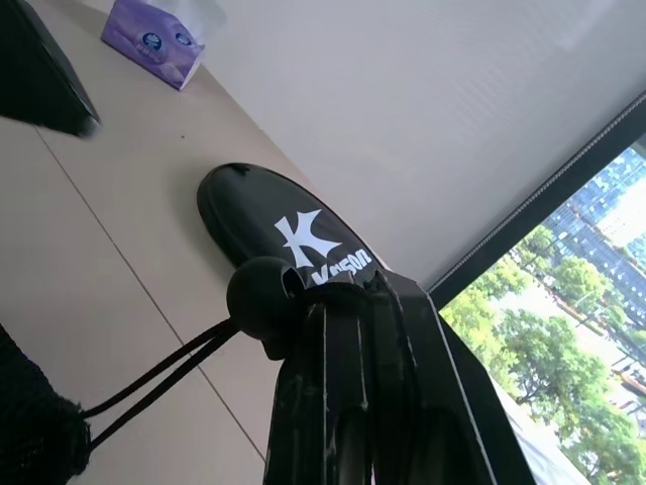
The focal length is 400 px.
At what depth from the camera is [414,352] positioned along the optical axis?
64mm

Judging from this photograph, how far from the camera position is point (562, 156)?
775mm

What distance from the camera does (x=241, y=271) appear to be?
0.303 ft

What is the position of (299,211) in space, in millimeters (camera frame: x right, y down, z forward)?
(-23, -36, 469)

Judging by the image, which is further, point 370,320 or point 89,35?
point 89,35

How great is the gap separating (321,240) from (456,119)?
0.461m

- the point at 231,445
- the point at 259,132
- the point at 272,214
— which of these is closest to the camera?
the point at 231,445

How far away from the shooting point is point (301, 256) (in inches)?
15.56

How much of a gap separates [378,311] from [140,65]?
60.0cm

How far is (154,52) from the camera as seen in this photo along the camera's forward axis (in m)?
0.526

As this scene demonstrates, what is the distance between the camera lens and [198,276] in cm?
33.9

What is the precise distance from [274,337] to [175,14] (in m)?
0.577

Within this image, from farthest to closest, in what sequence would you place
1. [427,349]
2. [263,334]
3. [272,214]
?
[272,214]
[263,334]
[427,349]

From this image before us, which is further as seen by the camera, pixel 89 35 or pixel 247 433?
pixel 89 35

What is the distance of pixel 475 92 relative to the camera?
2.405 ft

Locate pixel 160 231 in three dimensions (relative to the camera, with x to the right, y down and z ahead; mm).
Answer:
(-139, -9, 349)

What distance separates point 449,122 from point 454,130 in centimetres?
1.8

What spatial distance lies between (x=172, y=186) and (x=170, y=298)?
0.153 meters

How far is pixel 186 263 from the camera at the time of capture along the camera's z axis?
340mm

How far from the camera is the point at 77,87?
0.323 ft

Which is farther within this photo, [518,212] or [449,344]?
[518,212]

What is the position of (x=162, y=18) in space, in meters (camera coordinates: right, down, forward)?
(-0.208, -0.296, 0.521)

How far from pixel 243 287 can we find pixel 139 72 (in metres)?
0.575
